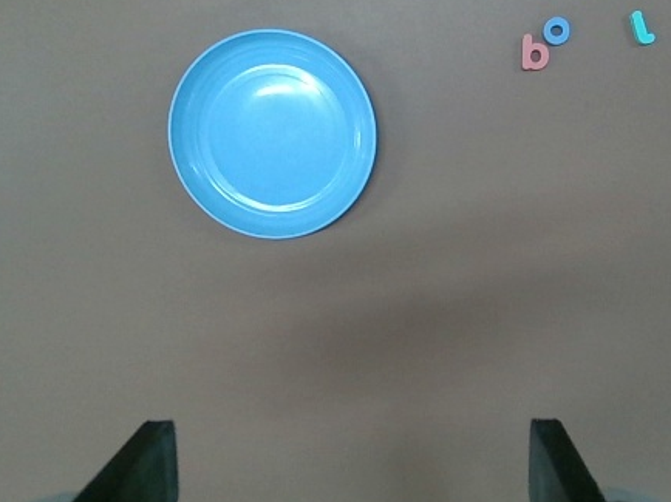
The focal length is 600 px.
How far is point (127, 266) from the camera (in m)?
0.615
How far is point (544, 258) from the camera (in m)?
0.607
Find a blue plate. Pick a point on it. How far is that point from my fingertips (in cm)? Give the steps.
Where the fingertips would meet: at (355, 432), depth ~ 16.4 cm
Blue plate: at (272, 130), depth ~ 58.3 cm
Ahead = object depth - fingertip depth = 58.3 - 16.4 = 41.9 cm
Right of the fingertips ~ -10.6 cm
Down from the fingertips ~ -13.6 cm
Total distance = sqrt(ahead**2 + right**2 + down**2) = sqrt(41.9**2 + (-10.6)**2 + (-13.6)**2) = 45.3 cm
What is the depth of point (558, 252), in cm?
60.6
